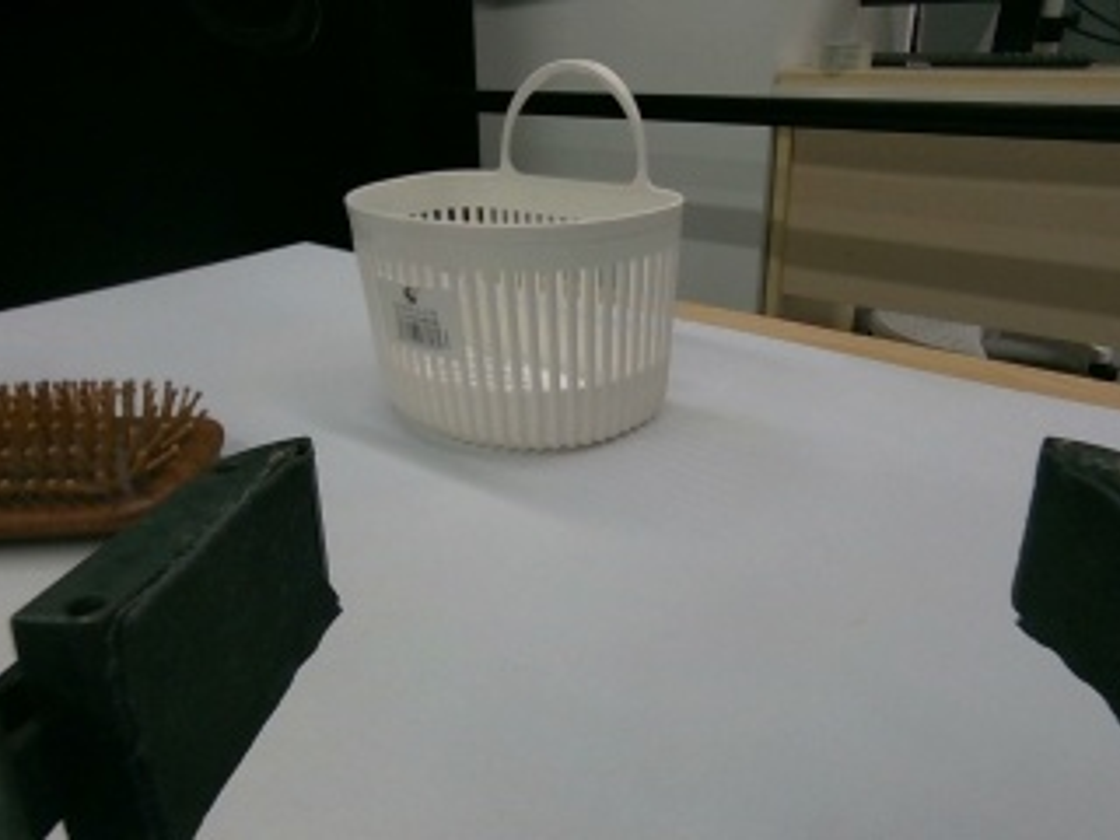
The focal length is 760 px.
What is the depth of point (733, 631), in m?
0.230
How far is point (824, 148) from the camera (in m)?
1.400
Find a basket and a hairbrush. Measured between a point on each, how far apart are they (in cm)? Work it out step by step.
Basket: at (516, 306), depth ≈ 30.0 cm
Hairbrush: at (26, 460), depth ≈ 27.0 cm
Gap across the image ≈ 18.2 cm
Depth gap = 30.0 - 27.0 = 3.0 cm
Straight-line distance = √(gap across the image² + depth gap²) = √(18.2² + 3.0²) = 18.4 cm
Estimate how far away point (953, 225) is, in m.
1.334
